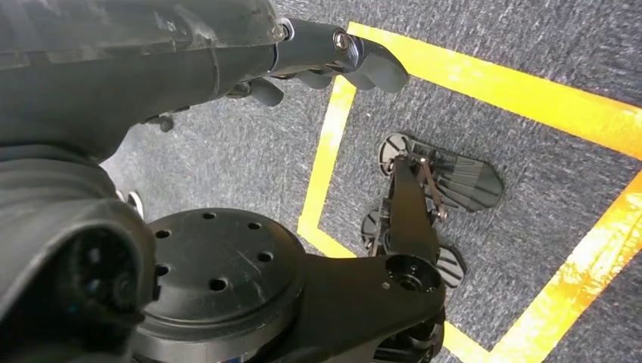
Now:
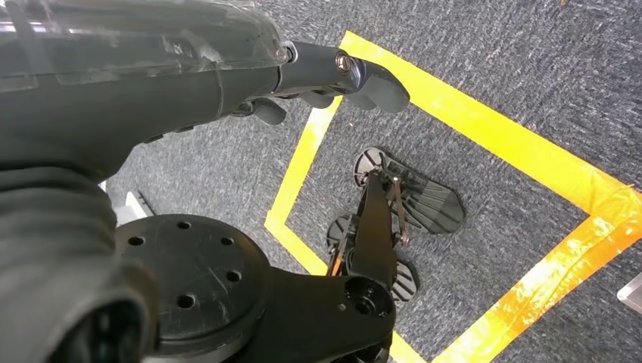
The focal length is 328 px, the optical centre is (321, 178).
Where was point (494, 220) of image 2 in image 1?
[537, 186]
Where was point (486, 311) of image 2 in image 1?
[544, 287]
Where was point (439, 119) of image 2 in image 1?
[459, 91]
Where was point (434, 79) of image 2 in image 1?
[447, 52]
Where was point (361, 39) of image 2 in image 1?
[365, 27]
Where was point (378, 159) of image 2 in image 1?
[401, 144]
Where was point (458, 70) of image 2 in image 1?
[471, 37]
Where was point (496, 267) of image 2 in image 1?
[547, 237]
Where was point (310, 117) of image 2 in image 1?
[326, 115]
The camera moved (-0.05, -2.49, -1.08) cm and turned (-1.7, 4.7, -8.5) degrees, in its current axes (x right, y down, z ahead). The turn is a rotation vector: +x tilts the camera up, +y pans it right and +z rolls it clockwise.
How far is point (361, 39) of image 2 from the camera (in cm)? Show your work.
In image 1: (365, 27)
Lens distortion: small
Without the rotation = (365, 27) rotated by (1.7, -4.7, 8.5) degrees = (361, 23)
Shift in y = 23 - 39 = -16 px
Pixels from centre = 23 - 178 = -155 px
Depth = (focal length * move down - pixels from centre * move ahead) / shift = (328 * (-2.49) - (-155) * (-1.08)) / (-16) = (-816.72 - 167.4) / (-16) = -984.12 / (-16) = 61.5 cm
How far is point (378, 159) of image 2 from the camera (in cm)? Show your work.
In image 1: (401, 144)
Lens distortion: small
Without the rotation = (401, 144) rotated by (1.7, -4.7, 8.5) degrees = (378, 145)
Shift in y = 145 - 159 = -14 px
Pixels from centre = 145 - 178 = -33 px
Depth = (focal length * move down - pixels from centre * move ahead) / shift = (328 * (-2.49) - (-33) * (-1.08)) / (-14) = (-816.72 - 35.64) / (-14) = -852.36 / (-14) = 60.9 cm
